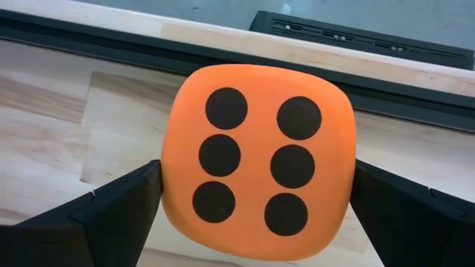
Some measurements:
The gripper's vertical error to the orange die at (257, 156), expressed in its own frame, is 1.4 cm up.
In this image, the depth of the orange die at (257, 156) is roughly 9.5 cm.
